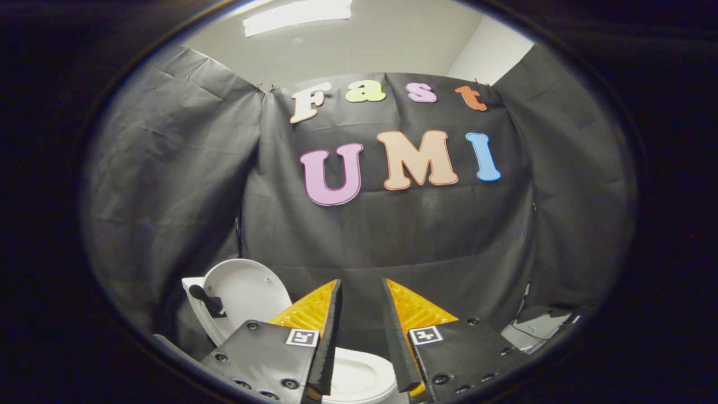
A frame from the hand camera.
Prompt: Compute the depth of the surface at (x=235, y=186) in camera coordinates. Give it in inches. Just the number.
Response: 28.8

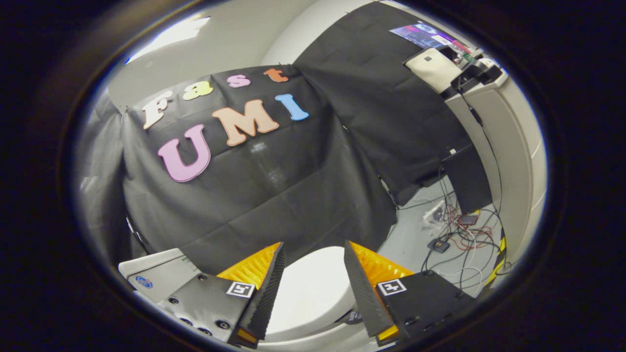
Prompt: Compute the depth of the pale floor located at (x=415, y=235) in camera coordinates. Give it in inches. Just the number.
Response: 27.5

